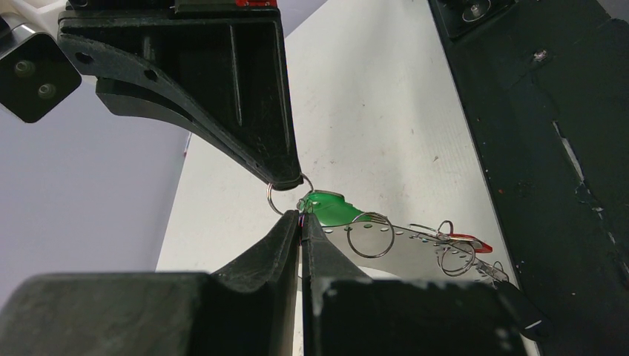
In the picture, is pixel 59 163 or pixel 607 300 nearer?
pixel 607 300

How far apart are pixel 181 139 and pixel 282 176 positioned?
90.5 cm

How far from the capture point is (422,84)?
38.5 cm

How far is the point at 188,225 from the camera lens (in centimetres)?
69.3

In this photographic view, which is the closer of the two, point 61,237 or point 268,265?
point 268,265

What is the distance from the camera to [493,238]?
0.26 meters

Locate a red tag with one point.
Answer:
(469, 242)

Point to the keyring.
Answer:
[392,241]

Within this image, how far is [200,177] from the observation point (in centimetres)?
75.5

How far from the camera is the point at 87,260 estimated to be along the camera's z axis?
0.67 m

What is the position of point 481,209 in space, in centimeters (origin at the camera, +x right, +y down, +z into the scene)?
(14.7, 2.4, 27.9)

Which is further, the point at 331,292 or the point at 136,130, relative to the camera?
the point at 136,130

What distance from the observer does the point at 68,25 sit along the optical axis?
13.6 cm

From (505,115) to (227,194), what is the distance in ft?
1.58

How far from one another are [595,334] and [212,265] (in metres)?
0.51

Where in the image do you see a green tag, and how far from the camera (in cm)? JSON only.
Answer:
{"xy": [331, 208], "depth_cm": 16.6}

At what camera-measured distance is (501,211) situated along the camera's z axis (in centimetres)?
26.5

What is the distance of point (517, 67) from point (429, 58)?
0.369ft

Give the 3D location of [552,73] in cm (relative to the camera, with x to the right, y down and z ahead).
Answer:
(21.1, -9.6, 28.0)

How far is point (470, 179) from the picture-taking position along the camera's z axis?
0.971 ft
